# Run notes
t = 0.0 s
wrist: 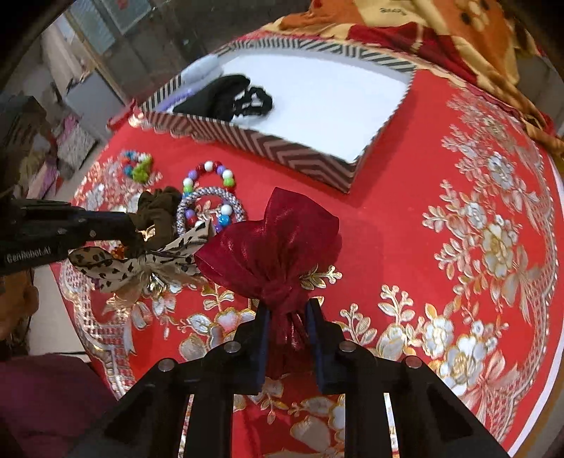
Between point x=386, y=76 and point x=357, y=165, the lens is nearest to point x=357, y=165.
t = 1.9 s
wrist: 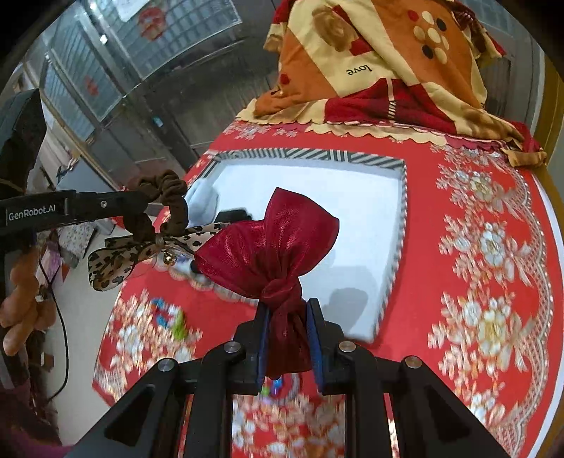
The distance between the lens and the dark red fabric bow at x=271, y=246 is 12 centimeters.
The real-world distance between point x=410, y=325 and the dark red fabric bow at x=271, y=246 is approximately 17 centimeters.
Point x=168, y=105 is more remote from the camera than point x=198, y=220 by 49 centimeters.
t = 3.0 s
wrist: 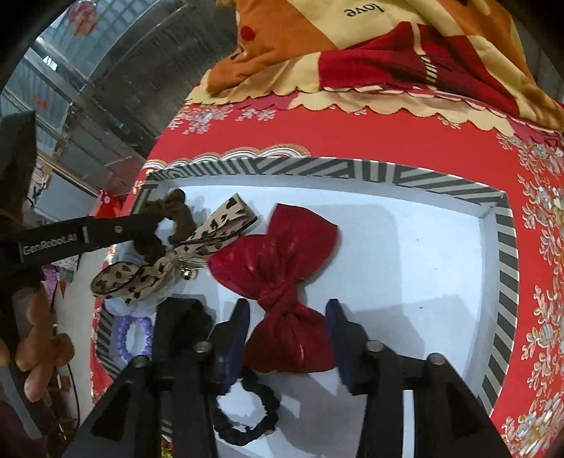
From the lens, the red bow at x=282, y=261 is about 13 centimeters away.
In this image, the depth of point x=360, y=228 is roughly 14 centimeters.
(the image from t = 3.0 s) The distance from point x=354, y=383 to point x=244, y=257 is 10 centimeters.
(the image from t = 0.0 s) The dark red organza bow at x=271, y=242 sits 12 centimeters from the camera.
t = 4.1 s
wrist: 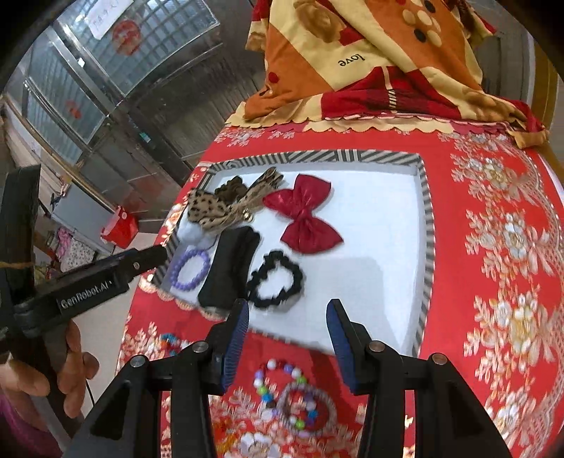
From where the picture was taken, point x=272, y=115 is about 41 centimeters away.
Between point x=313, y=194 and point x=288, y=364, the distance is 19 centimeters.
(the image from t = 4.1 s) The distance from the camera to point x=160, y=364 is 6 centimeters.
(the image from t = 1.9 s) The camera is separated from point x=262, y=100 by 47 centimeters.
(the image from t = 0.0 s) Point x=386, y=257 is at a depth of 14 centimeters.
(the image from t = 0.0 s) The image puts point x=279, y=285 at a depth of 11 centimeters.
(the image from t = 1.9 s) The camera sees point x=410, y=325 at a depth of 18 centimeters.
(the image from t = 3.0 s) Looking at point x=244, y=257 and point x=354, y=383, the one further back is point x=244, y=257.
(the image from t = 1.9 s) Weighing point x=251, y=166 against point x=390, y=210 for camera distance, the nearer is point x=390, y=210.
